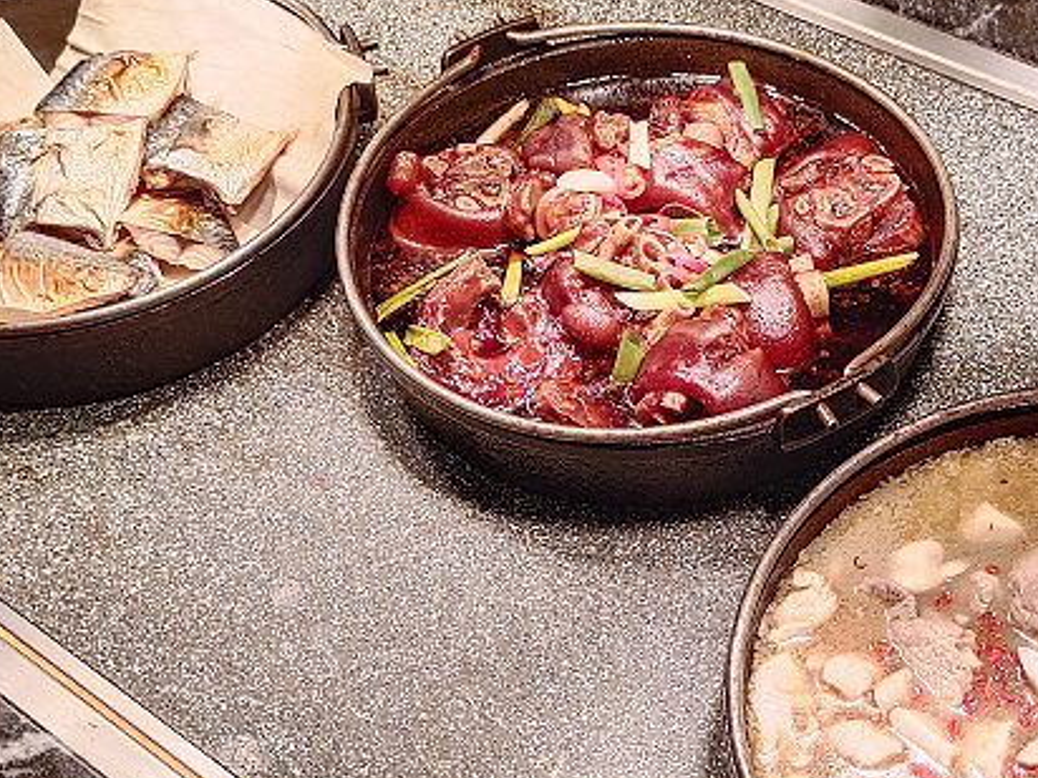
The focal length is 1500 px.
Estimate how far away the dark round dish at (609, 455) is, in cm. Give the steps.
Edge pixels: (336, 254), (960, 254)
Real size ≈ 36.7 cm
Size in pixels = 960 - 336 = 624 px
Depth = focal length × real size / size in pixels = 1500 × 36.7 / 624 = 88.2 cm
